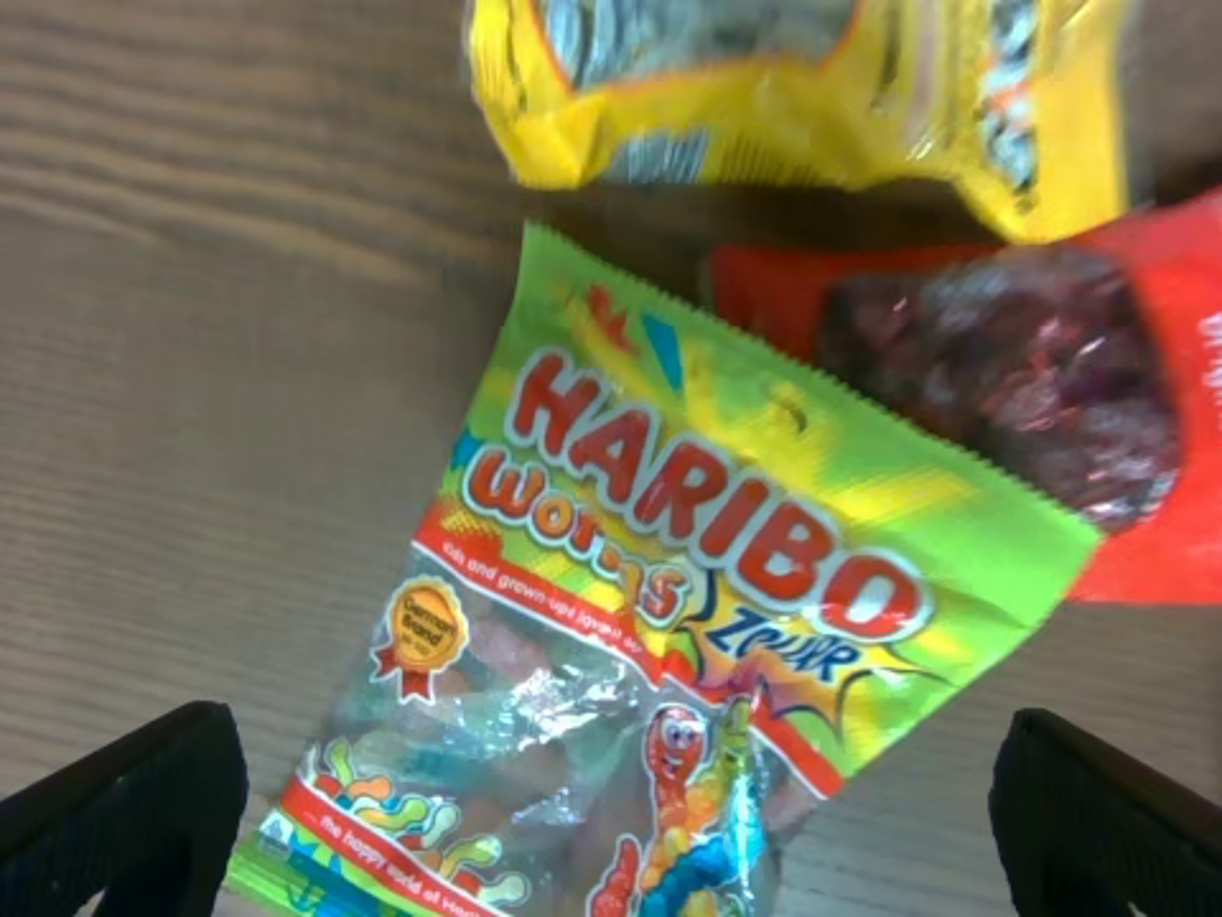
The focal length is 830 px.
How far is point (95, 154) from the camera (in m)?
0.23
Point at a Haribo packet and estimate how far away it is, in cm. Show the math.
Location: (846, 92)
Endpoints: (487, 120), (1123, 120)
Size in the image = 1123 - 487 = 636 px
Real size ~ 14.4 cm
Distance from the camera = focal length * real size / size in the image = 830 * 14.4 / 636 = 18.8 cm
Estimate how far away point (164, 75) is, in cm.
23.0
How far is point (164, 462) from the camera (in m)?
0.23
